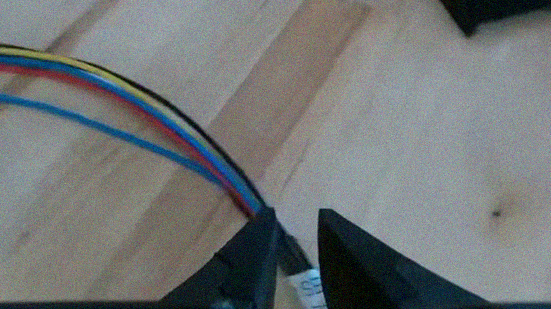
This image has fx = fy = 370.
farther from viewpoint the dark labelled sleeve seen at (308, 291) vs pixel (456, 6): pixel (456, 6)
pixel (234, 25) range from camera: 170 mm
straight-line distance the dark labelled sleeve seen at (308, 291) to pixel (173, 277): 44 mm
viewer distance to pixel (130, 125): 146 mm
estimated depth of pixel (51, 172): 137 mm
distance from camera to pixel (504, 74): 161 mm
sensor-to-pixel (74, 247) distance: 125 mm
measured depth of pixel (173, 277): 122 mm
